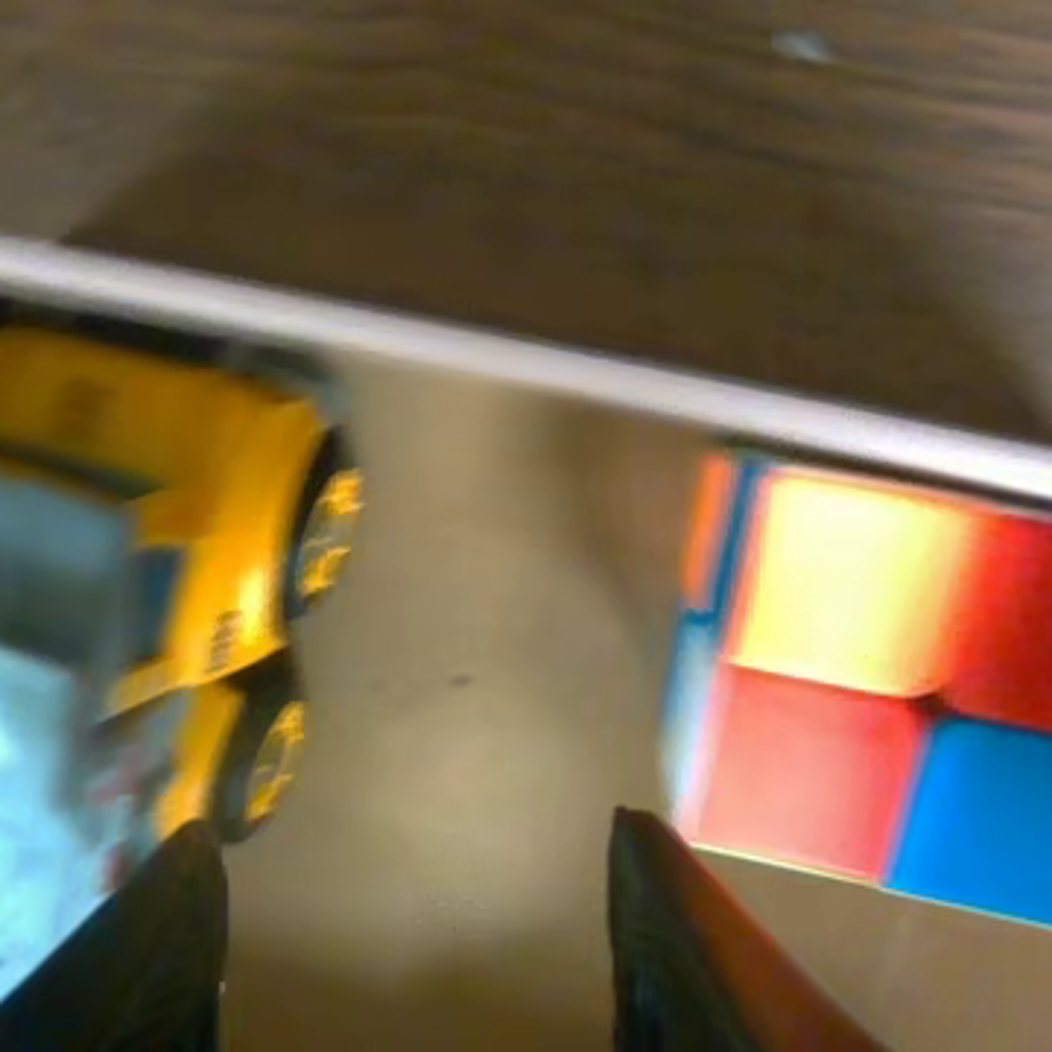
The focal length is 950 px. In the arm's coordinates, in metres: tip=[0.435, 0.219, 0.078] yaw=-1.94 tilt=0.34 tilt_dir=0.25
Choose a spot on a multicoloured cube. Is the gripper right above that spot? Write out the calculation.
Multicoloured cube: pixel (939, 641)
Spot straight below the gripper: (481, 642)
Error right in the image ~ 0.061 m
Error up in the image ~ 0.018 m
Image right, in the arm's axes = (cos(yaw), sin(yaw)) = (cos(-1.94), sin(-1.94)) = (-0.361, -0.933)
Image up, in the arm's axes = (-sin(yaw), cos(yaw)) = (0.933, -0.361)
Move = error right * image right + error up * image up = 0.061 * (-0.361, -0.933) + 0.018 * (0.933, -0.361) = (-0.005, -0.063) m
New position = tip + move = (0.435, 0.219) + (-0.005, -0.063) = (0.430, 0.156) m
Length of the move = sqrt((-0.005)**2 + (-0.063)**2) = 0.063 m
Lined up (within 0.02 m)? 0.063 >= 0.02, so no
